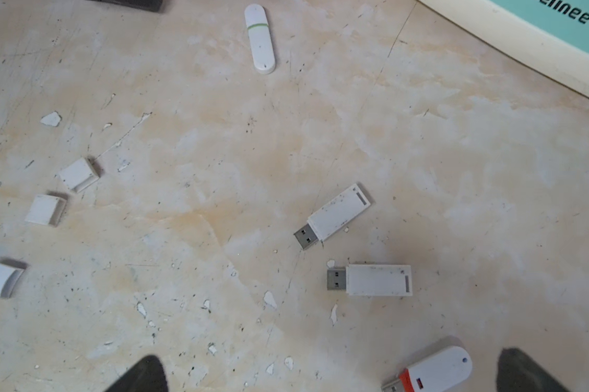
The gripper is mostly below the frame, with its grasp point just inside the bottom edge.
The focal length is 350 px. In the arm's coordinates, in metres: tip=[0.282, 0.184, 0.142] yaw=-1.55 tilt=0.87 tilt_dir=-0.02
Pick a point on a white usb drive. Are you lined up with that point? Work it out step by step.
White usb drive: at (347, 206)
Going straight down, the gripper lands at: (322, 352)
Offset right in the picture ≈ 0.015 m
Offset up in the picture ≈ 0.085 m
Picture right, in the arm's axes = (cos(yaw), sin(yaw)) = (cos(-1.55), sin(-1.55)) = (0.021, -1.000)
Picture up, in the arm's axes = (-sin(yaw), cos(yaw)) = (1.000, 0.021)
Move = offset right × picture right + offset up × picture up = 0.015 × (0.021, -1.000) + 0.085 × (1.000, 0.021) = (0.085, -0.013) m
New position = tip + move = (0.282, 0.184) + (0.085, -0.013) = (0.367, 0.171) m
Length of the move = √(0.085² + (-0.013)²) = 0.086 m
Lined up (within 0.02 m)? 0.086 ≥ 0.02, so no
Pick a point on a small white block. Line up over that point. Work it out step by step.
Small white block: at (47, 206)
Going straight down, the gripper lands at: (322, 352)
Offset right in the picture ≈ -0.178 m
Offset up in the picture ≈ 0.078 m
Picture right, in the arm's axes = (cos(yaw), sin(yaw)) = (cos(-1.55), sin(-1.55)) = (0.021, -1.000)
Picture up, in the arm's axes = (-sin(yaw), cos(yaw)) = (1.000, 0.021)
Move = offset right × picture right + offset up × picture up = -0.178 × (0.021, -1.000) + 0.078 × (1.000, 0.021) = (0.074, 0.180) m
New position = tip + move = (0.282, 0.184) + (0.074, 0.180) = (0.356, 0.364) m
Length of the move = √(0.074² + 0.180²) = 0.195 m
Already lined up (within 0.02 m)? 0.195 ≥ 0.02, so no
